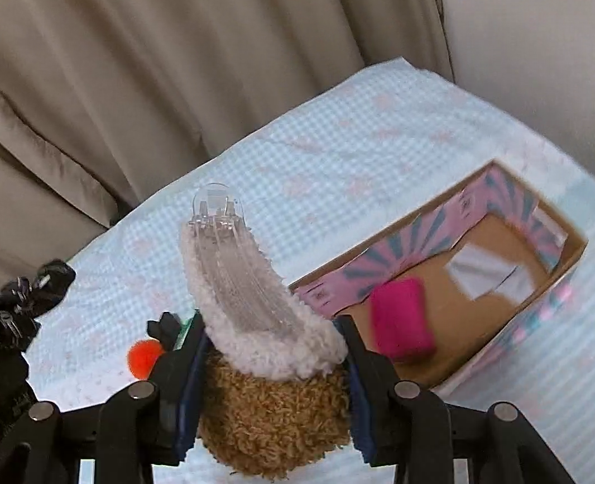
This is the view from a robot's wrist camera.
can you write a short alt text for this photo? a black gripper holds a fuzzy item over a table beside an open box.
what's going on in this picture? a robot gripper is holding a fluffy brown and white thing with a clear plastic end, next to an open cardboard box on a pale checked tablecloth.
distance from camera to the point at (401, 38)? 80.6 cm
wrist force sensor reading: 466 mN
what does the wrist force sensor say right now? 466 mN
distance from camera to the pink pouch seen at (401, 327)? 36.8 cm
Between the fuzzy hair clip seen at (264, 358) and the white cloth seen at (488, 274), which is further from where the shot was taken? the white cloth
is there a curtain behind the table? yes, a beige one
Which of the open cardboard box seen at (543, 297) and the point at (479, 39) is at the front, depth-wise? the open cardboard box seen at (543, 297)
